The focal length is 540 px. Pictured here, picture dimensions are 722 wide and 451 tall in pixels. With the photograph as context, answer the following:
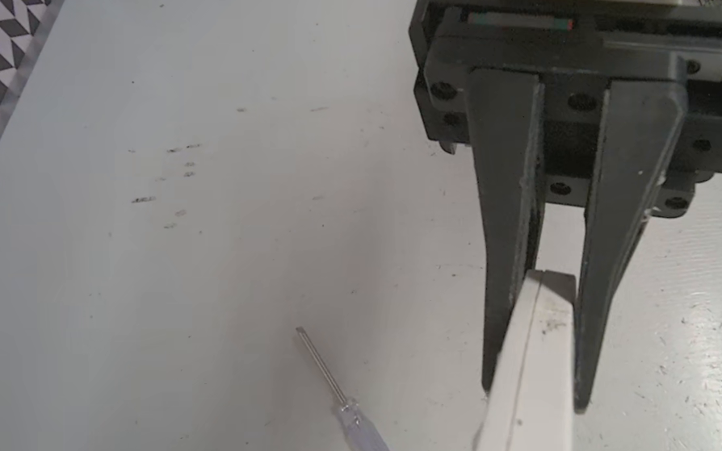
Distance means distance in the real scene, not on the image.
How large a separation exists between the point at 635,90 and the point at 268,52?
49.1 cm

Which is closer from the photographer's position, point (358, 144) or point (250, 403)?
point (250, 403)

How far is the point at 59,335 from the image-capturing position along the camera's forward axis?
474 millimetres

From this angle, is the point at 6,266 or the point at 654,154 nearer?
the point at 654,154

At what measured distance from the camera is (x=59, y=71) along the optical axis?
63.2 centimetres

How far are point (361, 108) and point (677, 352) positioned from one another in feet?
1.09

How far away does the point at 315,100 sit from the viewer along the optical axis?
535 mm

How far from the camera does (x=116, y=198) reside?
1.734 ft

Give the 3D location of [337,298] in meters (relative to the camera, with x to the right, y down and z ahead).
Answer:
(-0.013, 0.054, 0.428)

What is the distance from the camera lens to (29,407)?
1.475 feet

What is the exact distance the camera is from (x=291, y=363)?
1.354ft

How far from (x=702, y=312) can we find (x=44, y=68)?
0.66 metres

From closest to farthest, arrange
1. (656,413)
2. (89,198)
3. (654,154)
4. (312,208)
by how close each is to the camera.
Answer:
(654,154) < (656,413) < (312,208) < (89,198)

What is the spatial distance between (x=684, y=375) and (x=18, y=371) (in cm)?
48.5

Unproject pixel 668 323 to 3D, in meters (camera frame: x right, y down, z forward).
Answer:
(0.221, 0.066, 0.355)

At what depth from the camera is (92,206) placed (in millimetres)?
530

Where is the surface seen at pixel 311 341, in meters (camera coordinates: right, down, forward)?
(-0.032, 0.081, 0.414)

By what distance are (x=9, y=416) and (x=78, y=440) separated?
2.36 inches

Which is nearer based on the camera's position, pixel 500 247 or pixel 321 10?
pixel 500 247

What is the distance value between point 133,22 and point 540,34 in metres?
0.59

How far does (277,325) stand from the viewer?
1.411 ft

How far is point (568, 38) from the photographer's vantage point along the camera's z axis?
147 mm

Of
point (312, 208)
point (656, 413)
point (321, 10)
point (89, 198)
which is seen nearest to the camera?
point (656, 413)
